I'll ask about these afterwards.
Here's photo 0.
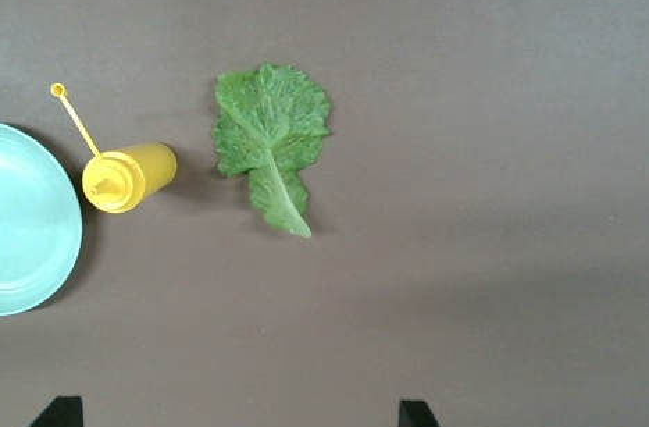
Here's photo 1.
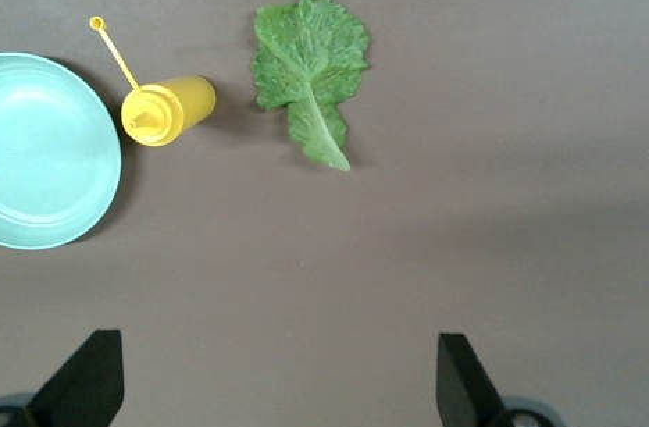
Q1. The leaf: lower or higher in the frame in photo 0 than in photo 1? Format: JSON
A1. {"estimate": "lower"}

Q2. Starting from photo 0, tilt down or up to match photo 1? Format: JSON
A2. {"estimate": "down"}

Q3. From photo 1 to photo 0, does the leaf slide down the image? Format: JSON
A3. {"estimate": "yes"}

